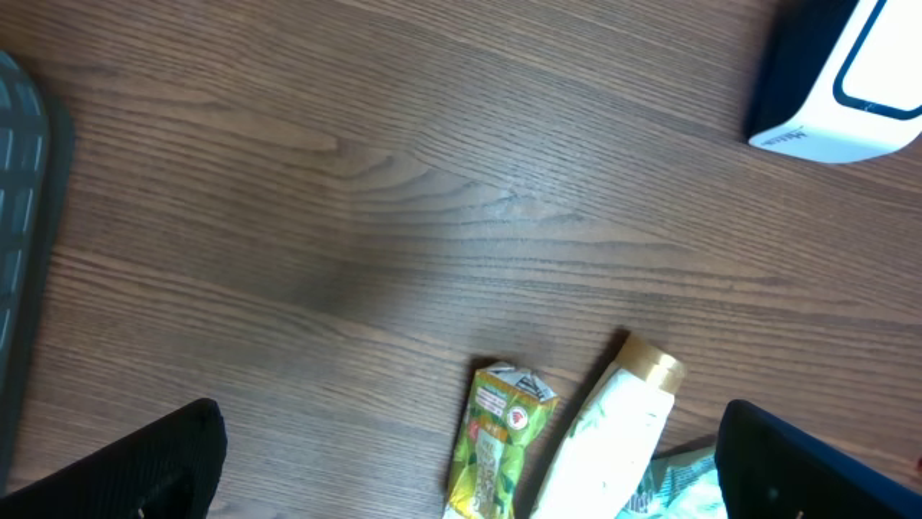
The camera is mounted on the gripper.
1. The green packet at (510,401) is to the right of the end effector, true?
Yep.
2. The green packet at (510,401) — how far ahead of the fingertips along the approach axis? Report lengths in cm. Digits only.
17
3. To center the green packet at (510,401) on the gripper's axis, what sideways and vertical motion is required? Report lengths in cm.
3 to the right, 15 down
